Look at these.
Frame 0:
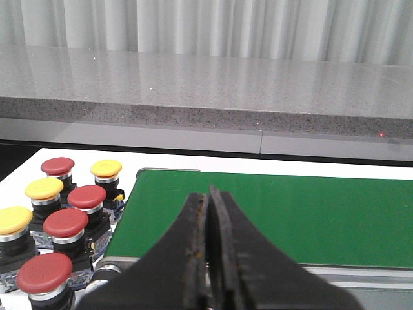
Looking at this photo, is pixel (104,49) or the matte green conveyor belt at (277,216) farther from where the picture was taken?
Pixel (104,49)
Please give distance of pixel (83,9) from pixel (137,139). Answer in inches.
28.1 inches
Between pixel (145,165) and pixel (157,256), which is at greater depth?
Pixel (145,165)
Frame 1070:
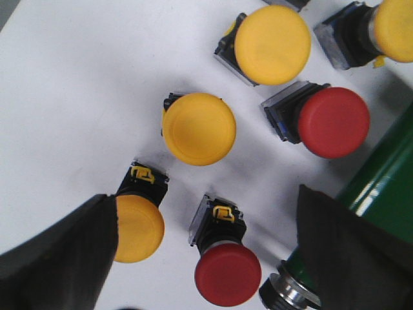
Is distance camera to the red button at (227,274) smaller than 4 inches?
No
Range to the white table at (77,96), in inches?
8.9 inches
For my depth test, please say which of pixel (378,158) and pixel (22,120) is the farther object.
Pixel (22,120)
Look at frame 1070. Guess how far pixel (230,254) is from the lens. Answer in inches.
7.0 inches
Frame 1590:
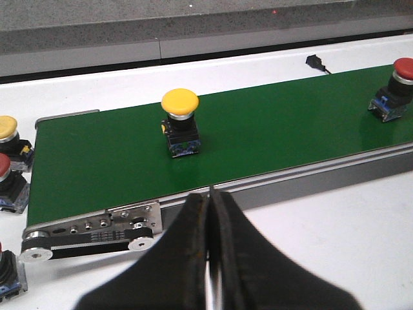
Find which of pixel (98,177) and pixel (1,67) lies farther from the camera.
Pixel (1,67)
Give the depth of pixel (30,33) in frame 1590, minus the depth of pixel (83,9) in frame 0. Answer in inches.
-22.7 inches
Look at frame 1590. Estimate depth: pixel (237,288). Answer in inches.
2.6 inches
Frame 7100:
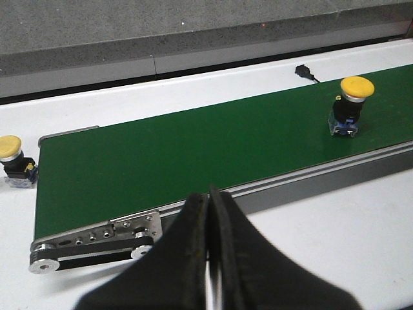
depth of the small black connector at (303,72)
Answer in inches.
24.7 inches
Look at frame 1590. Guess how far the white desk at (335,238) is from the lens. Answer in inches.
14.8 inches
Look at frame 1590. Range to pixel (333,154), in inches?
14.8 inches
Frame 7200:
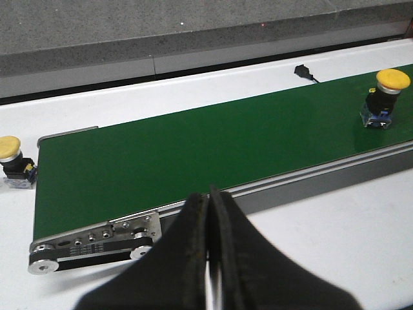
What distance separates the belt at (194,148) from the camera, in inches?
16.1 inches
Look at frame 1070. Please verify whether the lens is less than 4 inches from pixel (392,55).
No
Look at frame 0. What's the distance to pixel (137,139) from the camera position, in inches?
23.6 inches
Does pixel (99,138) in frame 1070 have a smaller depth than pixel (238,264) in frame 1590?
No
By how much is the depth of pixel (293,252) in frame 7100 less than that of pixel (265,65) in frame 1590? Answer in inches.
8.8 inches
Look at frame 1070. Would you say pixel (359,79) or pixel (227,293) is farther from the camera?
Pixel (359,79)
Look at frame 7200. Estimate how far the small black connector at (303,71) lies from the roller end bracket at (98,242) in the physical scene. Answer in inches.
19.2 inches
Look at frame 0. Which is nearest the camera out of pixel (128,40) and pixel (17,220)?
Pixel (17,220)
